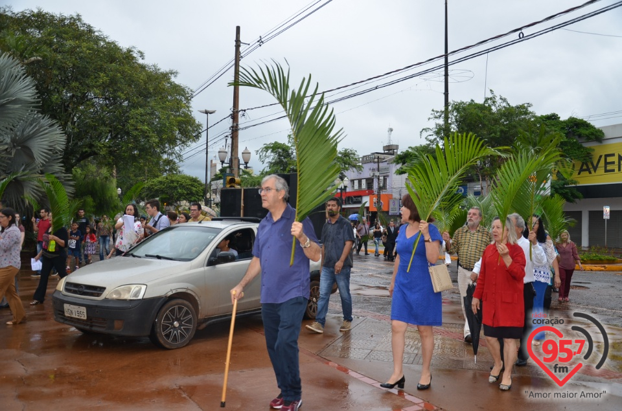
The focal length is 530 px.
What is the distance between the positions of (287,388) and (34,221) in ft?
48.6

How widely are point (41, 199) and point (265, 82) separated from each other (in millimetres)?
13928

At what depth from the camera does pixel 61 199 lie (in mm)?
10320

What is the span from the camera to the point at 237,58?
20.5 metres

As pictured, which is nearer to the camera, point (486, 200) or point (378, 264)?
point (486, 200)

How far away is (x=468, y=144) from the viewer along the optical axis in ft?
16.9

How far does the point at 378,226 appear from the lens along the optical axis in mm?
29453

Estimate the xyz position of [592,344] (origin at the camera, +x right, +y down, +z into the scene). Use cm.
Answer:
(349, 173, 651)

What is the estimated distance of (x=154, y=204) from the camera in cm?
999

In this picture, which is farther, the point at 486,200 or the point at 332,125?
the point at 486,200

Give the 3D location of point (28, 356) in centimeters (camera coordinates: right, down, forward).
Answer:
(-327, 175, 608)

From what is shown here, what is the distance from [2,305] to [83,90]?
12.7m

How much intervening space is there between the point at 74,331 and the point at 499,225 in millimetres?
5828

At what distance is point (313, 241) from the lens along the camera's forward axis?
14.2 feet

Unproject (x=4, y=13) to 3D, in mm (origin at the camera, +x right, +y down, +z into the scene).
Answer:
(-11812, -7384, 20219)

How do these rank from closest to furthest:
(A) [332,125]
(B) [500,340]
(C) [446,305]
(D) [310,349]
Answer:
(A) [332,125] < (B) [500,340] < (D) [310,349] < (C) [446,305]

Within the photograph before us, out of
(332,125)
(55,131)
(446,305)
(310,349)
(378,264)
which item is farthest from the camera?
(378,264)

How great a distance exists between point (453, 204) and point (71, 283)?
18.3ft

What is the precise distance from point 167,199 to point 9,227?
173ft

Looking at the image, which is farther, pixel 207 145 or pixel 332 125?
pixel 207 145

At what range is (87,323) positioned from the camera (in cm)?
625

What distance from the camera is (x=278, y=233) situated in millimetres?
4430

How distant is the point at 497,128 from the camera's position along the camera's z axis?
26.2 meters
